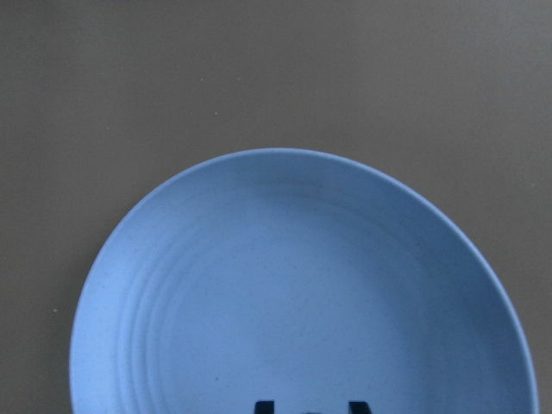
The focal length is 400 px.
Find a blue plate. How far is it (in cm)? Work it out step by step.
Pixel: (286, 276)
Edge pixels: (86, 281), (498, 281)
Size in pixels = 498 - 86 = 412 px
Physical size ≈ 20.0 cm
Distance from the camera = focal length × physical size / size in pixels = 400 × 20.0 / 412 = 19.4 cm
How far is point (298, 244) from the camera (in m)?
0.21
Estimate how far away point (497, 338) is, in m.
0.17
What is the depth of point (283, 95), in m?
0.23
